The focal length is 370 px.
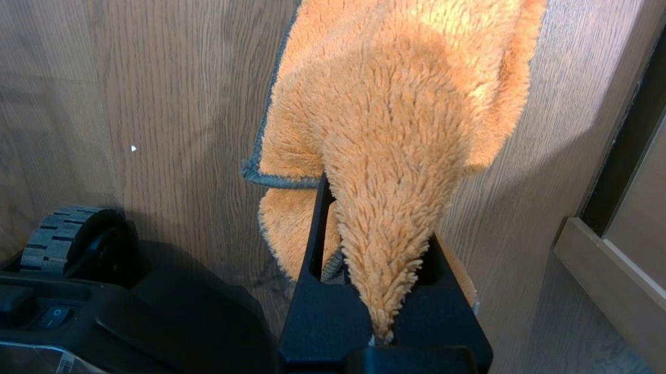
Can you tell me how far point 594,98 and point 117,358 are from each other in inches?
22.95

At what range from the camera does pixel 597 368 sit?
0.668m

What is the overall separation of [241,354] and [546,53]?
52.2 cm

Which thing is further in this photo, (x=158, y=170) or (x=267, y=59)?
(x=158, y=170)

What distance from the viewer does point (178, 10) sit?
410 millimetres

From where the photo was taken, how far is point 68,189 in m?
0.510

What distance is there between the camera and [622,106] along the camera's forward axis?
1.473ft

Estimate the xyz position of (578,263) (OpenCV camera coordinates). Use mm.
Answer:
(324, 102, 481)

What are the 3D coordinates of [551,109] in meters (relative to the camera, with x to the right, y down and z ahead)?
(0.270, -0.096, 0.448)

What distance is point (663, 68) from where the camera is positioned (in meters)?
0.382

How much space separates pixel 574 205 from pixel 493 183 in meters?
0.131

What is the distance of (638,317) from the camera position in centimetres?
37.3

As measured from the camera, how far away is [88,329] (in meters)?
0.310

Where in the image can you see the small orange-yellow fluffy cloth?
(401, 107)

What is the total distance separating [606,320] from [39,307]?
0.797 meters

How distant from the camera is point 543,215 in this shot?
519mm

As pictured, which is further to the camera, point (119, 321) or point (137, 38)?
point (137, 38)

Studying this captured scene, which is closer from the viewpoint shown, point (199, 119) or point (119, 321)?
point (119, 321)
